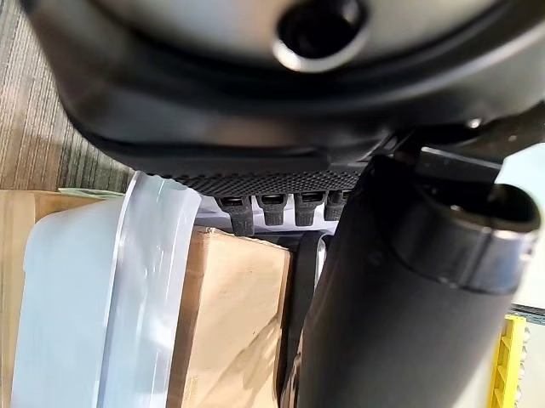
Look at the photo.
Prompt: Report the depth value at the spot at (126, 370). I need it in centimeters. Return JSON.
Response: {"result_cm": 13.4}

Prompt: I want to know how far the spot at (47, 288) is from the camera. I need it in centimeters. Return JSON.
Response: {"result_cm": 16.9}

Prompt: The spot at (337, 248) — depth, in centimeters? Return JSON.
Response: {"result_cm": 7.0}

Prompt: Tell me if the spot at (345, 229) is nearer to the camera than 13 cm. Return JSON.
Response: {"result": true}

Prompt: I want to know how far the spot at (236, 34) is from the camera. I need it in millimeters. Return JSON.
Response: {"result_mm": 43}

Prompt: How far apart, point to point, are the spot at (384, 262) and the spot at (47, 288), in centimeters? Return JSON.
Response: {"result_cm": 21.2}

